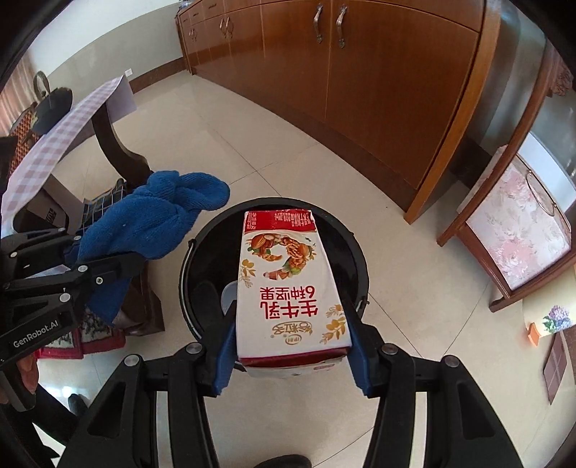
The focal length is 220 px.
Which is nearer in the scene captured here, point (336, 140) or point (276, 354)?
point (276, 354)

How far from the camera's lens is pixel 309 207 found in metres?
0.310

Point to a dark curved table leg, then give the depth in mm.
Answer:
(115, 144), 426 mm

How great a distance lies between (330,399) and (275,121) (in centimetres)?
101.3

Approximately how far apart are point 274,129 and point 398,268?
0.720m

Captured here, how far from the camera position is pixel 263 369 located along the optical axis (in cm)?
9.3

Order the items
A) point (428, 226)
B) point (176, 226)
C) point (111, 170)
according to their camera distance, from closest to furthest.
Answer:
point (176, 226)
point (428, 226)
point (111, 170)

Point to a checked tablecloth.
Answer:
(65,133)

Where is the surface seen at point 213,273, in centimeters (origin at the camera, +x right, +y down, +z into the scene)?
(-12.4, 4.0, 33.9)

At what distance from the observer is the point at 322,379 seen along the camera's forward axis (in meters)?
0.406

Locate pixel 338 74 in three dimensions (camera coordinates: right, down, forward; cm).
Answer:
(13.5, -48.9, 46.9)

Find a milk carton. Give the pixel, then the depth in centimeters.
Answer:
(288, 288), 10.6 centimeters

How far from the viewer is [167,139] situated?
0.873 meters

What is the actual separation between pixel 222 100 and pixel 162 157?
21.50 inches

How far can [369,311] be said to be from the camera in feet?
1.552

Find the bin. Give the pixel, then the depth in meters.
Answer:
(191,270), 0.279 meters

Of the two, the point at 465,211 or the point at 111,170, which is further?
the point at 111,170

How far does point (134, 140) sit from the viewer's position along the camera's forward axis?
0.928 metres

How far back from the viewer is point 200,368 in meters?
0.066

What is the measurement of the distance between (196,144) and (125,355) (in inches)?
32.94

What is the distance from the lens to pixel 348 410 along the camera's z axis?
0.366 meters
